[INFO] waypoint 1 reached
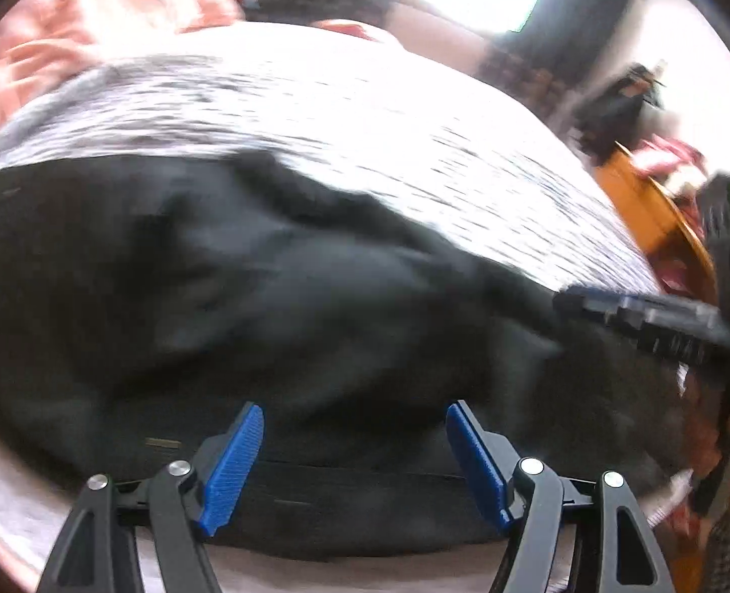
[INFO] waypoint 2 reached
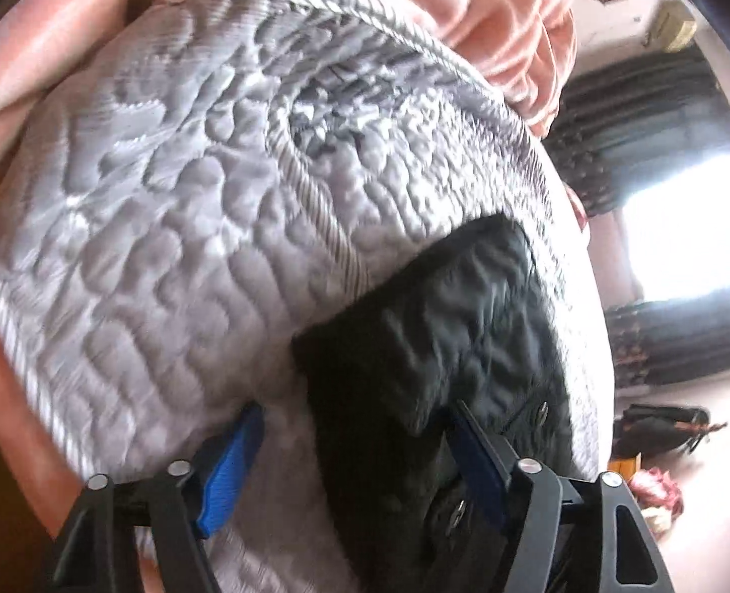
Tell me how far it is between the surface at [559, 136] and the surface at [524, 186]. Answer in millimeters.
roughly 2672 millimetres

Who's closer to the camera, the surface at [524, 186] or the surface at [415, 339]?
the surface at [415, 339]

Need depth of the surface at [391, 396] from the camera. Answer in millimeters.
roughly 104 millimetres

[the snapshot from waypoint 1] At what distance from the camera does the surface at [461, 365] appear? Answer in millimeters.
roughly 196 millimetres

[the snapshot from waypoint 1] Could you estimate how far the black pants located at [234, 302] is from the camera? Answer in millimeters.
roughly 163 millimetres

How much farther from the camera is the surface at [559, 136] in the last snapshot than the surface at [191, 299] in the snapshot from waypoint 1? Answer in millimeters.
2028 millimetres

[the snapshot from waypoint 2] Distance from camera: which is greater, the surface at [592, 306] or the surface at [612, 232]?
the surface at [612, 232]

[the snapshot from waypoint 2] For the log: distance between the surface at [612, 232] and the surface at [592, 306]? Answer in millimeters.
roughly 2301 millimetres

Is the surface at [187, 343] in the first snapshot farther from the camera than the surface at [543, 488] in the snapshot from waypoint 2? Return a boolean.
true

